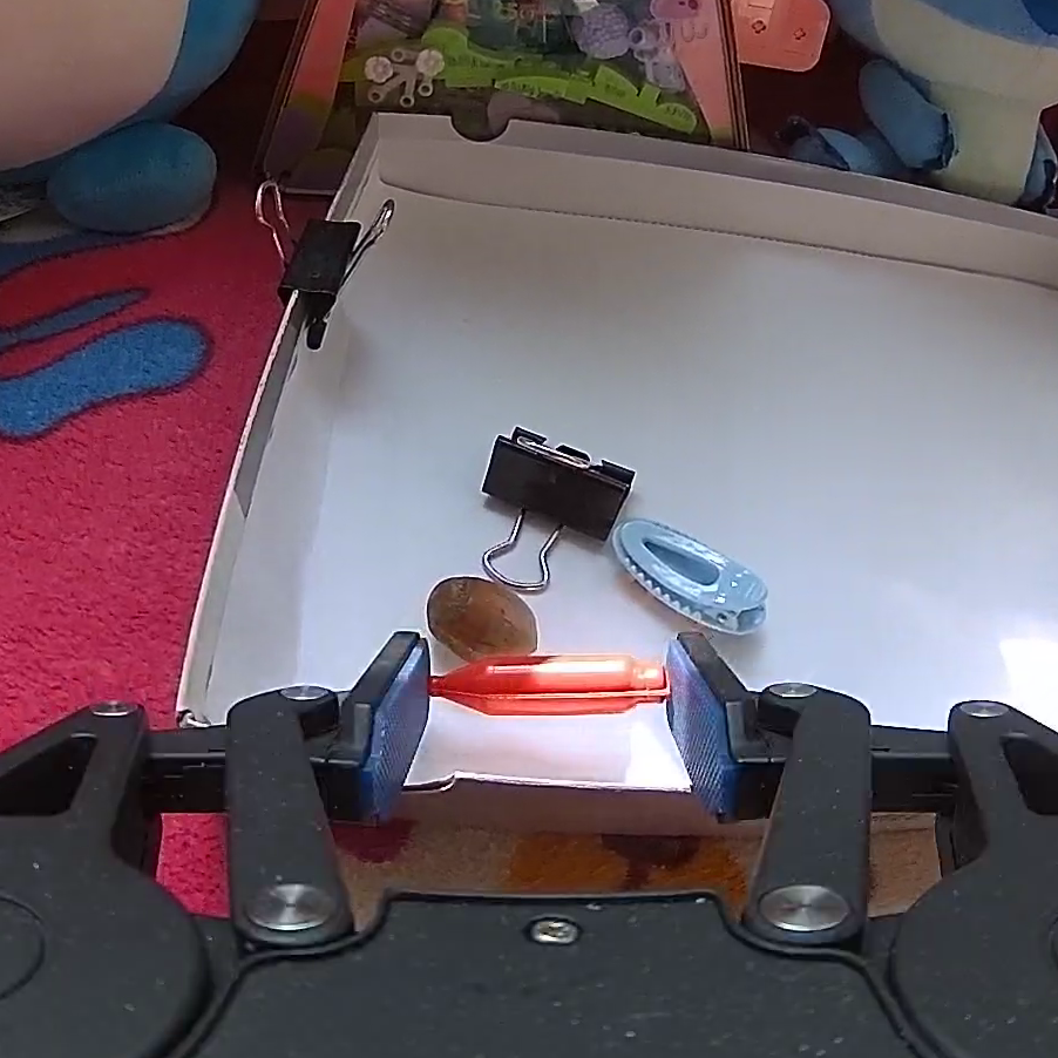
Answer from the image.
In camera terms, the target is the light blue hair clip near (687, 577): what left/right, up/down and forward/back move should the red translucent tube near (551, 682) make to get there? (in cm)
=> 3.1 to the right / 1.2 up / 4.4 forward
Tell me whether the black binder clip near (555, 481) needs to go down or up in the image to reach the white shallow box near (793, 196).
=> up
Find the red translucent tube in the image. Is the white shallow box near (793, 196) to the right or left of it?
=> right
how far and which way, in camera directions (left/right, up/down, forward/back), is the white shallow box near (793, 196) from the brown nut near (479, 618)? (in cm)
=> 10.3 to the right / 12.5 up / 12.5 forward
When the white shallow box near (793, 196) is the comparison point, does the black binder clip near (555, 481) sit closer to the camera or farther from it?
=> closer
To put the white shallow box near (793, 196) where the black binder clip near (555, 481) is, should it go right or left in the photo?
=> left
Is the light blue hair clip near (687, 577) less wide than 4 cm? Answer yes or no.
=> yes
